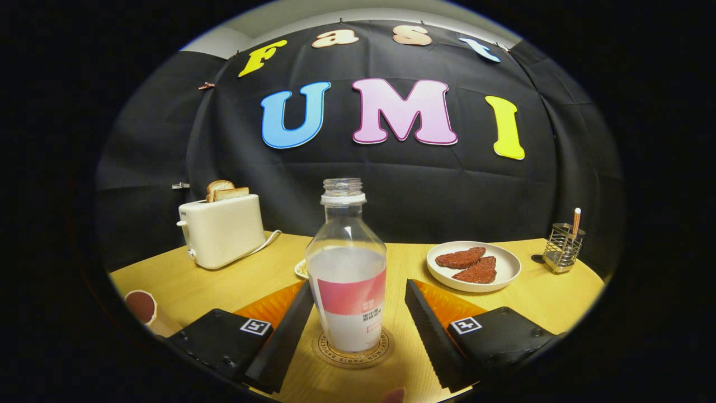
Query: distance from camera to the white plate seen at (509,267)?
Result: 25.4 centimeters
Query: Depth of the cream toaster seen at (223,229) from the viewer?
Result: 33.2 centimeters
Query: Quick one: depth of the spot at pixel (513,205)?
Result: 49.8 centimeters
